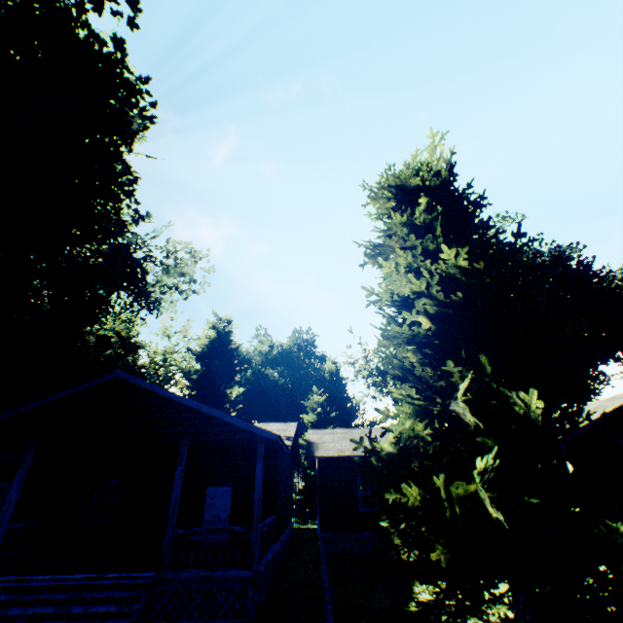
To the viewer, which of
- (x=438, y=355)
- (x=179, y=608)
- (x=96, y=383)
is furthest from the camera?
(x=96, y=383)

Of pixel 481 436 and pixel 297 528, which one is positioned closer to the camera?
pixel 481 436

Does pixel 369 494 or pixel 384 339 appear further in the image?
pixel 369 494

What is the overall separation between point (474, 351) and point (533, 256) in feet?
9.13

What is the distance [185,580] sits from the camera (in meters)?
8.48

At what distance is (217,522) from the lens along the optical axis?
521 inches

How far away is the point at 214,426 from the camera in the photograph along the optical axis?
34.0ft

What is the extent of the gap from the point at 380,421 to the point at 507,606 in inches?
261

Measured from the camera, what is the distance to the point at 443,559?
203 inches

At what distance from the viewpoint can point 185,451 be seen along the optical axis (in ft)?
33.0

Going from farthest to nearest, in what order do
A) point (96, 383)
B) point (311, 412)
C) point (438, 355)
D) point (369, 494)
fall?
point (311, 412)
point (369, 494)
point (96, 383)
point (438, 355)

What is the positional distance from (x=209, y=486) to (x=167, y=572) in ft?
17.6

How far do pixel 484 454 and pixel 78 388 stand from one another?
12.1 meters

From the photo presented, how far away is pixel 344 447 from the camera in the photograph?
1748cm

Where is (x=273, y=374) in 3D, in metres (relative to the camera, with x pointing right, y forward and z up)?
(-6.75, 54.72, -11.03)

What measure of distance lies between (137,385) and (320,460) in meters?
10.5

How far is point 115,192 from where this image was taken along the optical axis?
57.4ft

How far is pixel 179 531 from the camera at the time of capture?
902 centimetres

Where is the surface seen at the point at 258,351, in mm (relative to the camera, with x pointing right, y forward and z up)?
(-12507, 73438, -9524)

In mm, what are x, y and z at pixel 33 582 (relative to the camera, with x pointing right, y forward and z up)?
(-7451, 8352, -7268)

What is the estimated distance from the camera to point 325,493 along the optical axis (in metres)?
16.3

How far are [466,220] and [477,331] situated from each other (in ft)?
11.4
